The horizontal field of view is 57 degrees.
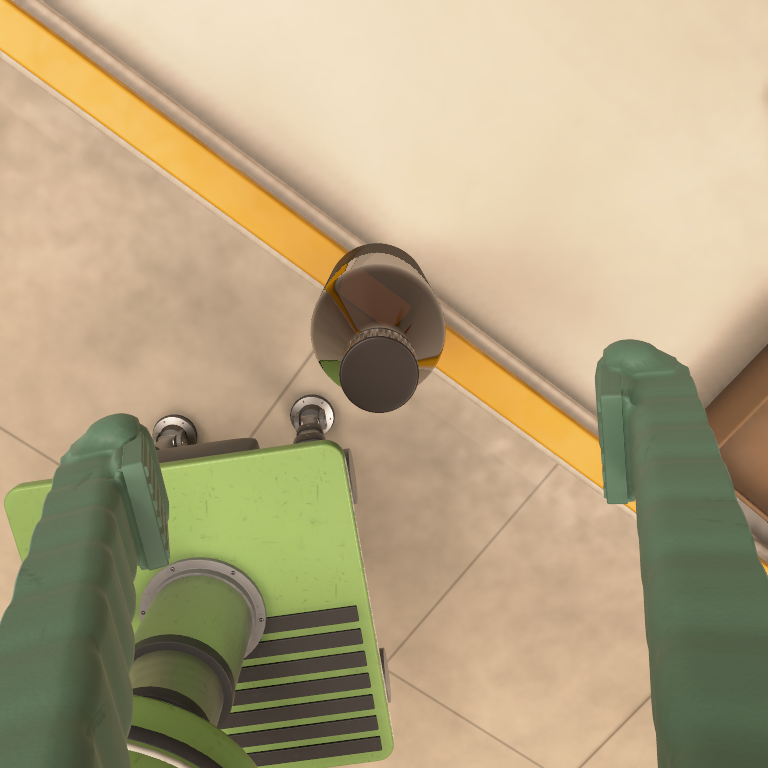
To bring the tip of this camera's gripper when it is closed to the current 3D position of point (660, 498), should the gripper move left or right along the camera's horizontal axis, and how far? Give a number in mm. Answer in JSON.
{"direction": "right", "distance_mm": 55}

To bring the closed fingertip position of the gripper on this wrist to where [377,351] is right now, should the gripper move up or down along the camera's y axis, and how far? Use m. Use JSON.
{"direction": "up", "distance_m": 0.030}

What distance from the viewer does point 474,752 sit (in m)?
1.824

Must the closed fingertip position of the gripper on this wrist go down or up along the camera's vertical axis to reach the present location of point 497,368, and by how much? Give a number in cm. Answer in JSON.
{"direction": "up", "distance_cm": 2.9}

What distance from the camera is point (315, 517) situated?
107.4 centimetres

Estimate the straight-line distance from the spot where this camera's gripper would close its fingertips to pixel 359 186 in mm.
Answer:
376

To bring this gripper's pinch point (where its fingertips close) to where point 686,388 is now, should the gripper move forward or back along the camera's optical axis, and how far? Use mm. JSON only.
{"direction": "back", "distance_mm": 43}

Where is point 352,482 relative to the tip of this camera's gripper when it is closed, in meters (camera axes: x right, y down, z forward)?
(-0.048, 0.141, 0.897)

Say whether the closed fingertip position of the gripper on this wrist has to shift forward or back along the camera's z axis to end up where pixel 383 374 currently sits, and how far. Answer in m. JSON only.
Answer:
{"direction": "forward", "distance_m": 0.064}

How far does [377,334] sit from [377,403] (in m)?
0.029

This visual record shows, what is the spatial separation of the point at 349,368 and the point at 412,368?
26 mm

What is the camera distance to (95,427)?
215 mm

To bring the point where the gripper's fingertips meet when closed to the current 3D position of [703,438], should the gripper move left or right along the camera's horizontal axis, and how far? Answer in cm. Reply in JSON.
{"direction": "right", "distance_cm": 7.3}

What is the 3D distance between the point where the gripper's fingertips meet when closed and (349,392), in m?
0.068

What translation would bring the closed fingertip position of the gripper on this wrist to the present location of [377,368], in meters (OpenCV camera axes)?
(-0.001, -0.023, 0.063)

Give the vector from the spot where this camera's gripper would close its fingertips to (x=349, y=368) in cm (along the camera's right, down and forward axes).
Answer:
(-1.2, -2.3, 6.3)

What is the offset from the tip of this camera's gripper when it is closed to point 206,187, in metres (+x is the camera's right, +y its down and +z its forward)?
(-0.125, -0.158, 0.273)

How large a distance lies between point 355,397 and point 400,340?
0.031 m

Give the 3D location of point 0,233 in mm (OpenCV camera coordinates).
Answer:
(-791, -310, 1457)

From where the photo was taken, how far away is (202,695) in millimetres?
875
